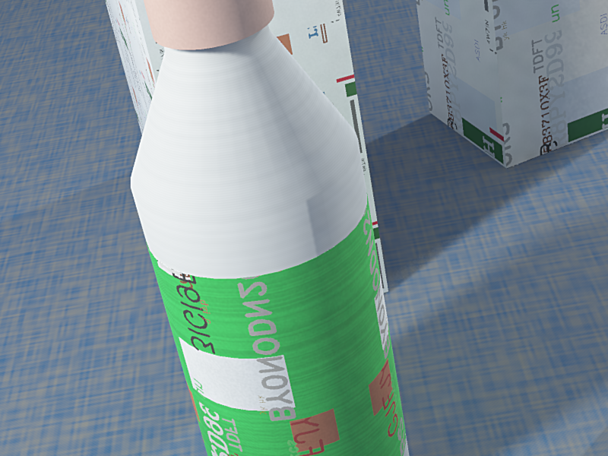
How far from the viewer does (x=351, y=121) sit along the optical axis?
39.8cm

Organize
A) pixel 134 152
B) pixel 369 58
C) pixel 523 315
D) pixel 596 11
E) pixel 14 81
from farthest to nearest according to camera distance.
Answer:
pixel 14 81, pixel 369 58, pixel 134 152, pixel 596 11, pixel 523 315

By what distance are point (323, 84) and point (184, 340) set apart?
11.8cm

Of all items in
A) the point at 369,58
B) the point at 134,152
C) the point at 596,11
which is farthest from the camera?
the point at 369,58

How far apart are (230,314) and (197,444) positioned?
0.355 ft

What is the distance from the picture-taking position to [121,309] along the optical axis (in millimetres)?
459

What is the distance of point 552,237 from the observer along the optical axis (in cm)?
45.1

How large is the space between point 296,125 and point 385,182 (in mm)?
233

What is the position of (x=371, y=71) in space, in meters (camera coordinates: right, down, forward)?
(0.035, -0.082, 0.605)

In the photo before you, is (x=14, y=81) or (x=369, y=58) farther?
(x=14, y=81)

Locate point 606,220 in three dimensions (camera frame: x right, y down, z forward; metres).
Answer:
(0.119, -0.003, 0.455)

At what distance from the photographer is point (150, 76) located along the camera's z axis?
38.5 centimetres

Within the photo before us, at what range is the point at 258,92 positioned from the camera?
0.899ft

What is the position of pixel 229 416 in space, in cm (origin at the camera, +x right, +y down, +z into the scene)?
(-2.0, 5.1, 31.4)

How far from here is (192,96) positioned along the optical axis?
27.4 cm

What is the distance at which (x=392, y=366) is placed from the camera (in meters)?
0.33

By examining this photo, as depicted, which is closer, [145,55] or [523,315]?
[145,55]

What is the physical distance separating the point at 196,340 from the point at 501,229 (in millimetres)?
194

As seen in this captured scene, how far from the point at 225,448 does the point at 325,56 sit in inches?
5.34

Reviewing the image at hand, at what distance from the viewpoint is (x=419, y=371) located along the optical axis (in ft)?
1.31

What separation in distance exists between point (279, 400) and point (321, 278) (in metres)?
0.04

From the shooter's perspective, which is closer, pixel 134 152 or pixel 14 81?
pixel 134 152

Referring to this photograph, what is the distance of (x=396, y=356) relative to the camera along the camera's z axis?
0.41m
